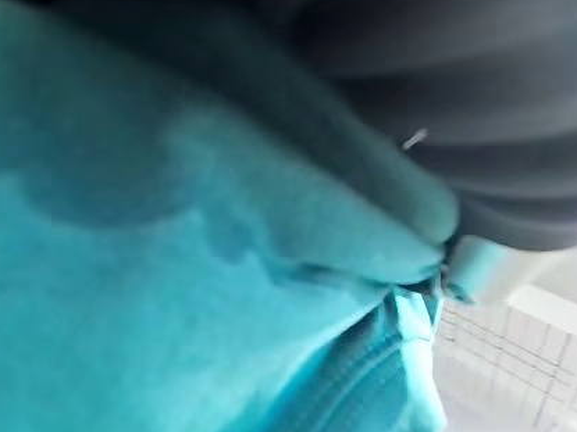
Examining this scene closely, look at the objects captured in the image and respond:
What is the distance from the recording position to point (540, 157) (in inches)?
3.22

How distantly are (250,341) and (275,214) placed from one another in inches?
0.95

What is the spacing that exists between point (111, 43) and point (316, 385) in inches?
3.04

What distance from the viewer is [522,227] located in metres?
0.094

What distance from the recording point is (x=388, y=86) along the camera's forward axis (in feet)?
0.247

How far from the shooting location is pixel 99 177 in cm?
7.0

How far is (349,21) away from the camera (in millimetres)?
68

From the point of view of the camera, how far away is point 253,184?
8.0 cm

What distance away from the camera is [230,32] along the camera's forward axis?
78 mm

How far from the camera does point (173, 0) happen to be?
7.7 centimetres

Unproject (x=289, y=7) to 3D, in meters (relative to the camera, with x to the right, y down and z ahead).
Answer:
(0.000, -0.033, 0.070)

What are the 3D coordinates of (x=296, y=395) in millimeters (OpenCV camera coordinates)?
(2, 37, 86)

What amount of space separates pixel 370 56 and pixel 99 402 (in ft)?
0.234

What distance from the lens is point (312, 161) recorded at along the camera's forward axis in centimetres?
8.6

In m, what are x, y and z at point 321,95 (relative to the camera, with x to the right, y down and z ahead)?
(0.006, -0.023, 0.085)

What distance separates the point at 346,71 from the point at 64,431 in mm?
76

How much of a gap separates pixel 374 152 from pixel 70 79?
59 millimetres
